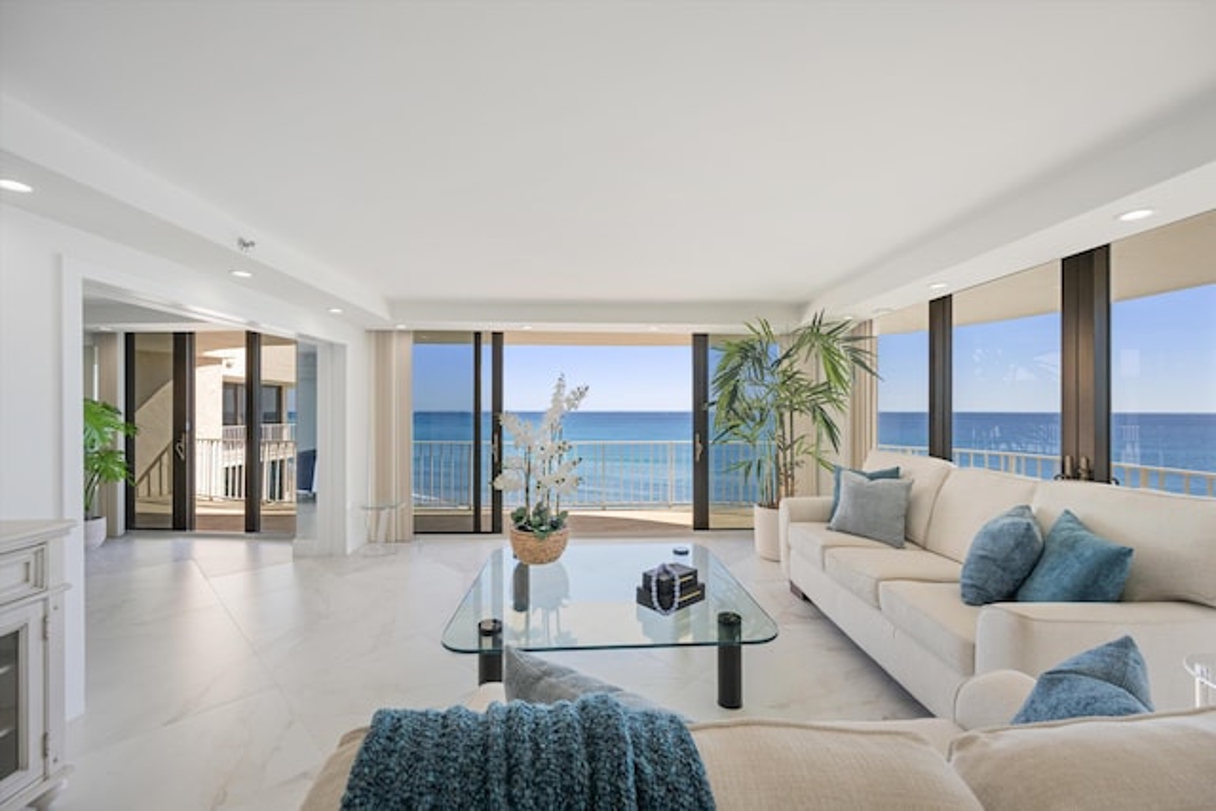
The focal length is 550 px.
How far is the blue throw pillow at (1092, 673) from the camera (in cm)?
103.9
